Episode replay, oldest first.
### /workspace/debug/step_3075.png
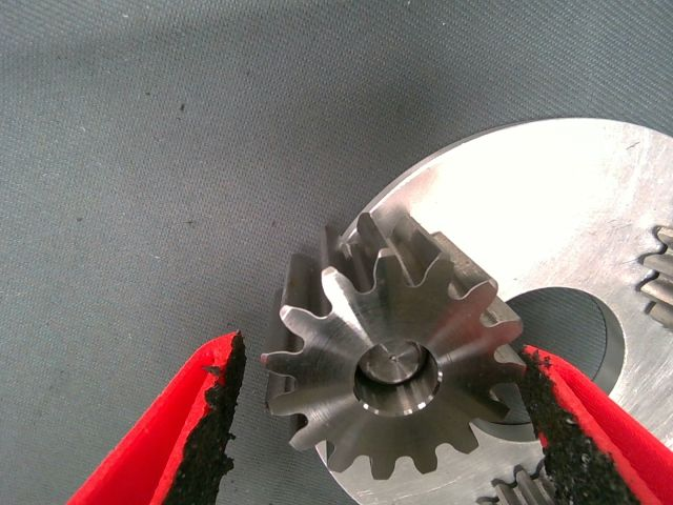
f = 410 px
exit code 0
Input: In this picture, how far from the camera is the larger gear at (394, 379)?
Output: approx. 8.4 cm
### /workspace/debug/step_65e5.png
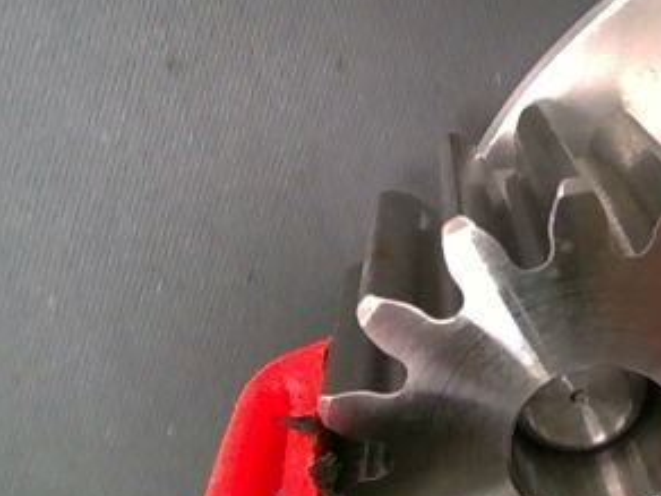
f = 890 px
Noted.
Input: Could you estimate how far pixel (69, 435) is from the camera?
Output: approx. 13.8 cm
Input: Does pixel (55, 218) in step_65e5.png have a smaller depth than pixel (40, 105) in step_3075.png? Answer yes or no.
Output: no
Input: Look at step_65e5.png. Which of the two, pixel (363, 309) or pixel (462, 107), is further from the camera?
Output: pixel (462, 107)
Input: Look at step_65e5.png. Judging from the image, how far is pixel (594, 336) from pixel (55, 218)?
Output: approx. 7.9 cm
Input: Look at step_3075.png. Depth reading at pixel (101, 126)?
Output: approx. 9.7 cm
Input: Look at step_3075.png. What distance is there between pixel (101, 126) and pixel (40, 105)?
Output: approx. 1.4 cm
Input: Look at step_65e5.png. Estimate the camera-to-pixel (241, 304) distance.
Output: approx. 12.7 cm
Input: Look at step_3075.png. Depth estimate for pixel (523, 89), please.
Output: approx. 10.3 cm
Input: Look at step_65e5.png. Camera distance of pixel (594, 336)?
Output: approx. 7.3 cm
